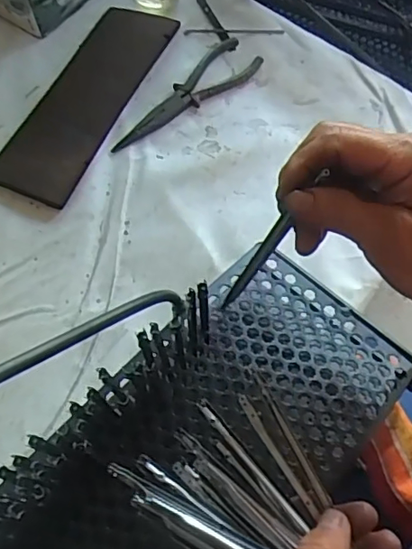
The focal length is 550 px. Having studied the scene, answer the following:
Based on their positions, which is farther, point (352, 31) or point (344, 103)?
point (352, 31)

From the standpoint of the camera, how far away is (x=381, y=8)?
0.665 meters

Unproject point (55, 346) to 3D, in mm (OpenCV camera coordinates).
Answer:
(-76, 36, 278)

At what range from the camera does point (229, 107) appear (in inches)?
22.46

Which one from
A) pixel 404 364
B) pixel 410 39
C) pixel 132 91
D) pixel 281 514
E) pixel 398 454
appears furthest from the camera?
pixel 410 39

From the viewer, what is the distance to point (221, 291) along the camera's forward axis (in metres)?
0.387

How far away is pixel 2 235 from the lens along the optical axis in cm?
49.7

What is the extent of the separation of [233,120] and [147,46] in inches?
5.13

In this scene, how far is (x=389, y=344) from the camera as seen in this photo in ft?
1.243

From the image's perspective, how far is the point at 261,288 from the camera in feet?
1.286

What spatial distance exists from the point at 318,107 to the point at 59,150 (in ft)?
0.869

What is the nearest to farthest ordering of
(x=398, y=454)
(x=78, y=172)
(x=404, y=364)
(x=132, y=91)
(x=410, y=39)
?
(x=404, y=364) < (x=398, y=454) < (x=78, y=172) < (x=132, y=91) < (x=410, y=39)

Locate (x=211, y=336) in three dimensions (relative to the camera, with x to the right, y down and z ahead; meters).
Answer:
(0.004, 0.041, 0.367)

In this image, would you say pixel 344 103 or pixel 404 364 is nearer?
pixel 404 364

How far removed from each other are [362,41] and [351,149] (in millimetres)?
553

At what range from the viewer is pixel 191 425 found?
1.134 ft

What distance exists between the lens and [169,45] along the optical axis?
23.39 inches

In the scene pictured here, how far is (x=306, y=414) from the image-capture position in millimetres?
348

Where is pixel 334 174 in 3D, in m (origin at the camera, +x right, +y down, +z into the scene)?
(0.065, -0.051, 0.281)

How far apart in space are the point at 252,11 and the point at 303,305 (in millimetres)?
403

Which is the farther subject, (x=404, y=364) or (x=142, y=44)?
(x=142, y=44)

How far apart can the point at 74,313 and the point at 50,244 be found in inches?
2.79

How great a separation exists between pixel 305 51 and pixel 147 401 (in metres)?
0.432
